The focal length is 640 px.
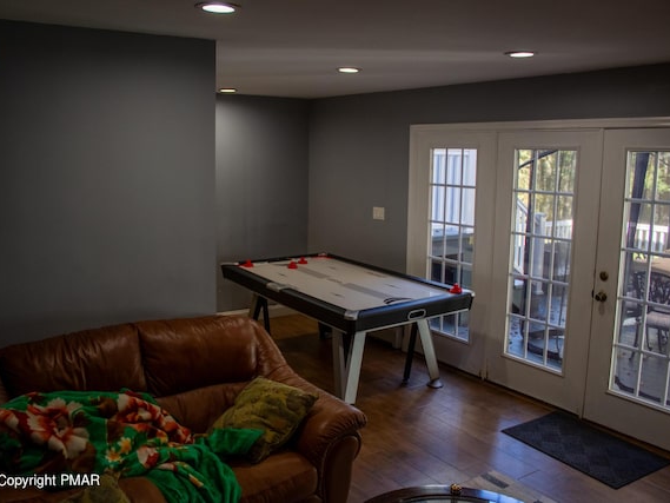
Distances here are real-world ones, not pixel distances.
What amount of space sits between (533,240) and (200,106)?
2458mm

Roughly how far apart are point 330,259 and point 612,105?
106 inches

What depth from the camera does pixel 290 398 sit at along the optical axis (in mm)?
2816

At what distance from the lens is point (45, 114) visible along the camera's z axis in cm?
286

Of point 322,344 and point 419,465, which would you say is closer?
point 419,465

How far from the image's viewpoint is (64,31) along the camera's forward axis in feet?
9.31

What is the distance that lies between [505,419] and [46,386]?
2.79m

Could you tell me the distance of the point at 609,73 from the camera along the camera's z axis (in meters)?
3.86

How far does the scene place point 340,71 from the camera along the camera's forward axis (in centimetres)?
405

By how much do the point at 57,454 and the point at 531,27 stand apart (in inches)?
95.1

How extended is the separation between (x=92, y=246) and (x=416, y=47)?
1808 mm

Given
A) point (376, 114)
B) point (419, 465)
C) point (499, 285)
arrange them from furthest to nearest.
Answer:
point (376, 114)
point (499, 285)
point (419, 465)

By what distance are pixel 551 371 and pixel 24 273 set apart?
3.30 metres

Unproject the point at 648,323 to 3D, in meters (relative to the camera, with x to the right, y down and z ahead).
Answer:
(1.86, 0.43, 3.83)

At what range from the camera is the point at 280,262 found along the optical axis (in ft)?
18.1

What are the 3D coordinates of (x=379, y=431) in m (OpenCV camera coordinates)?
(0.28, 1.11, 3.95)

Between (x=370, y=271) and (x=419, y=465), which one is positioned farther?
(x=370, y=271)

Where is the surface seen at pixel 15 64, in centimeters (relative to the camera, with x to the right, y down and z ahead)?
(-138, -81, 275)

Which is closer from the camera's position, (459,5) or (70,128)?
(459,5)

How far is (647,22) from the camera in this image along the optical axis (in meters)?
2.37

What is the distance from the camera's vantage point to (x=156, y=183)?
3.17 metres

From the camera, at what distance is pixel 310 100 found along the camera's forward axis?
6.42 m

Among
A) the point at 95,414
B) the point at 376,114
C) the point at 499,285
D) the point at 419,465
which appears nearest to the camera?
the point at 95,414
